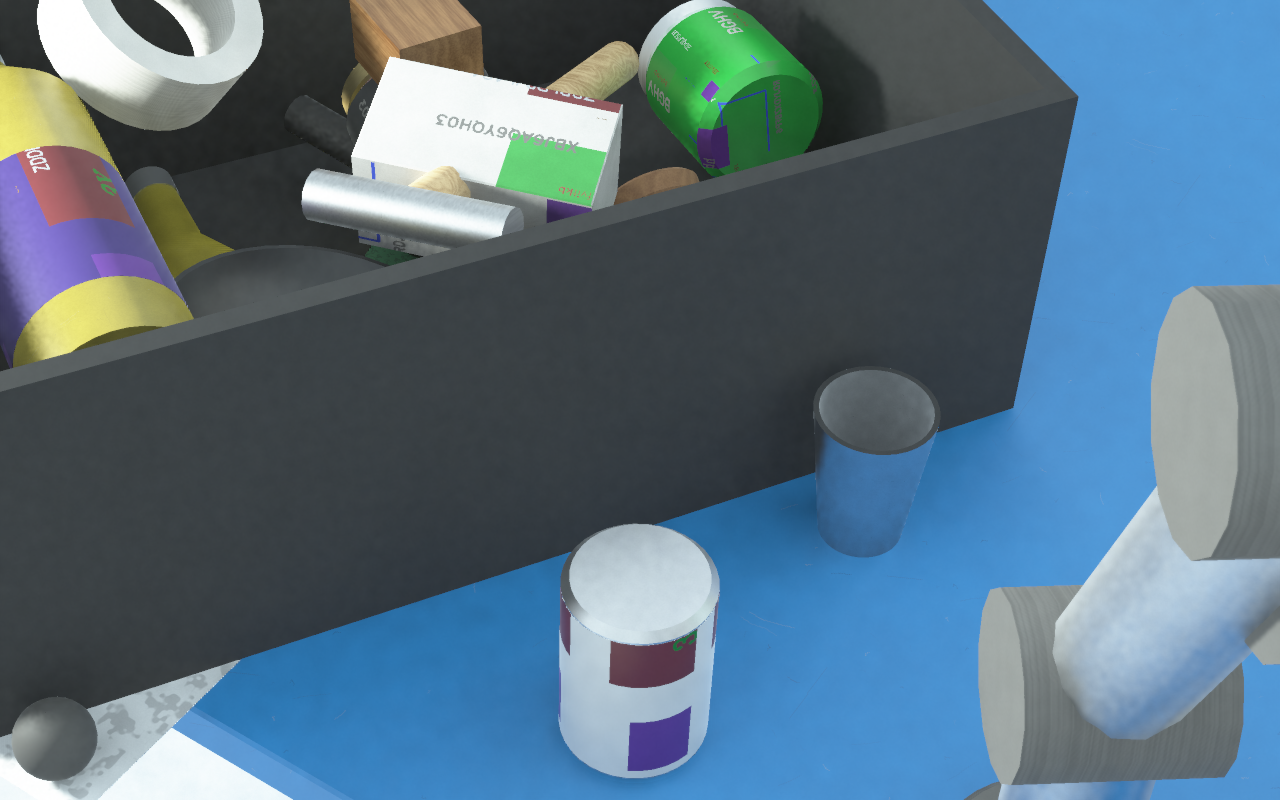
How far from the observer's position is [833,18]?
1.316m

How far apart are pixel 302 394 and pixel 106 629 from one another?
0.519ft

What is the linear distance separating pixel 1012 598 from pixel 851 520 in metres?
0.271

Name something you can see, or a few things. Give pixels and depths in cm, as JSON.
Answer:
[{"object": "hammer", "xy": [442, 188], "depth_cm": 111.1}, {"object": "box", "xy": [490, 143], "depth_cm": 114.0}]

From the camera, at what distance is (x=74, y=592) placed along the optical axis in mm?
1040

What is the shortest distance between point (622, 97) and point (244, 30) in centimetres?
33.0

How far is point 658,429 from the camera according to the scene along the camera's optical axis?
45.18 inches

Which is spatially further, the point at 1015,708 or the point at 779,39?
the point at 779,39

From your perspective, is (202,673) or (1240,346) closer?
(1240,346)

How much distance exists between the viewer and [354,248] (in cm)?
135.0

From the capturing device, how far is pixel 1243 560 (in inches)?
27.41

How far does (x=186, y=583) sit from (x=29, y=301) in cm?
15.4

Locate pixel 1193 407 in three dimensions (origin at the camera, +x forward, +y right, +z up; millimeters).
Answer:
(656, 164, -2)

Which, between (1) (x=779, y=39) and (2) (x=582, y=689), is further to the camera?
(1) (x=779, y=39)

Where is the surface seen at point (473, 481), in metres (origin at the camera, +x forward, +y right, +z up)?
(1.111, -0.083, -0.041)

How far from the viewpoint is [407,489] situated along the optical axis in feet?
3.588

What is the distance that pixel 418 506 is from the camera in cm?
110.5

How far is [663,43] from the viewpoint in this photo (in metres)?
1.301
